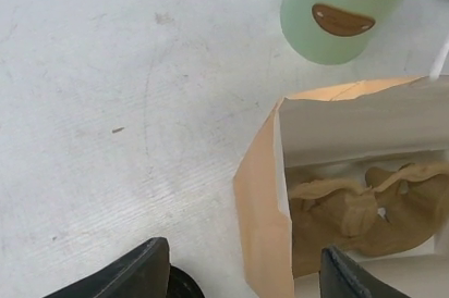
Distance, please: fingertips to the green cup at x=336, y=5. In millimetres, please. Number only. 295
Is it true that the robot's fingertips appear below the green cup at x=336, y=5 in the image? yes
